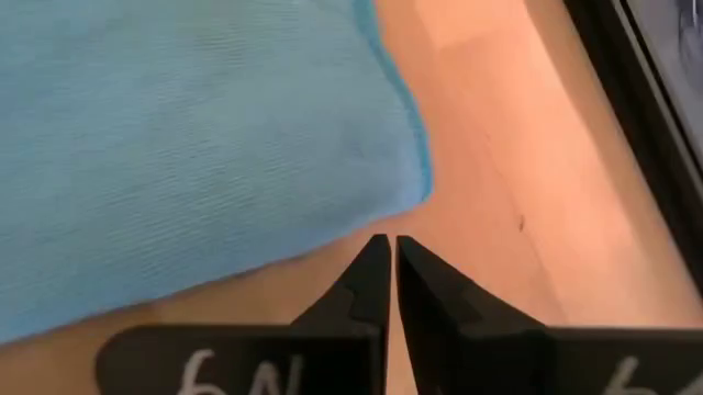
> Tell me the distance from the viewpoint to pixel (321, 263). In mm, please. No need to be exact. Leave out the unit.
124
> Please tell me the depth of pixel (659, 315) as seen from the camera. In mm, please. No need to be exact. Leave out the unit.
193
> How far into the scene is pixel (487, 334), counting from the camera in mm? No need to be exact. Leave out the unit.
53
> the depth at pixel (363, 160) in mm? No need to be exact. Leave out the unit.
136
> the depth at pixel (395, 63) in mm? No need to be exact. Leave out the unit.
151
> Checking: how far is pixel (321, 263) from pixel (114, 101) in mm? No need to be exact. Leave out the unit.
82
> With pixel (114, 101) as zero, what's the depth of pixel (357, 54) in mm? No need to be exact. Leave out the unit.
37
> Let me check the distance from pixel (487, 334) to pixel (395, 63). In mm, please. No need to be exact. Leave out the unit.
125
